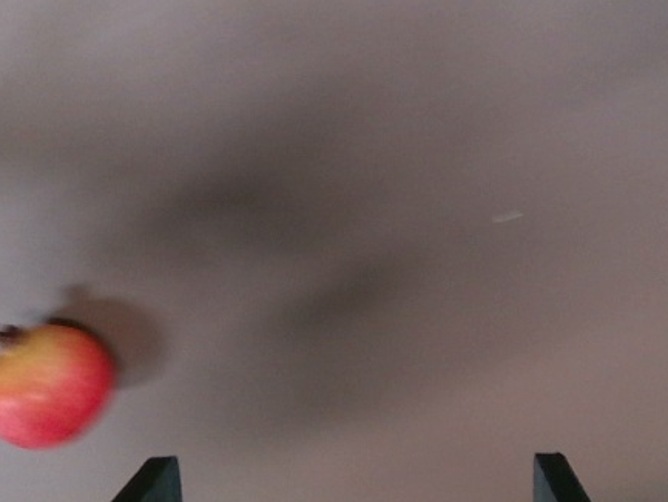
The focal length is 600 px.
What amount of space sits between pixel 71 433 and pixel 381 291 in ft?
0.704

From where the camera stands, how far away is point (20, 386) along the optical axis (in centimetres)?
37.5

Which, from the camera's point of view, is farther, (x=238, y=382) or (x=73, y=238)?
(x=238, y=382)

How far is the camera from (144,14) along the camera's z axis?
0.313 meters

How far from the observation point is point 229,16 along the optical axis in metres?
0.305

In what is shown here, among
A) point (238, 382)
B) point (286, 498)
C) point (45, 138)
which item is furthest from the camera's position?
point (286, 498)

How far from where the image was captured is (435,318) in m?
0.373

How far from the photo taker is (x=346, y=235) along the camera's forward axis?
0.354m

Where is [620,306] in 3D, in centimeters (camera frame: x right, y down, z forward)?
(17.4, 3.4, 34.6)

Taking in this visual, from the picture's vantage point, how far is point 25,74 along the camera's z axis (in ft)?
1.120

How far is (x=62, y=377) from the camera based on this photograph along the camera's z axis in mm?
381

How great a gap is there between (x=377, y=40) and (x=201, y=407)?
0.947 feet

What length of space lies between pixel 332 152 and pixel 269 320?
12.5 centimetres

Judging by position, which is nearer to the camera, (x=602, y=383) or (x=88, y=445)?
(x=602, y=383)

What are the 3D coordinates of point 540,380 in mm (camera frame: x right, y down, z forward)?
(137, 86, 383)

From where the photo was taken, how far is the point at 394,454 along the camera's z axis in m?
0.439

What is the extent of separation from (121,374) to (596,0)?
0.384m

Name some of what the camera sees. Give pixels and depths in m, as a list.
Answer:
- red-orange fruit [43,385]: 0.377 m
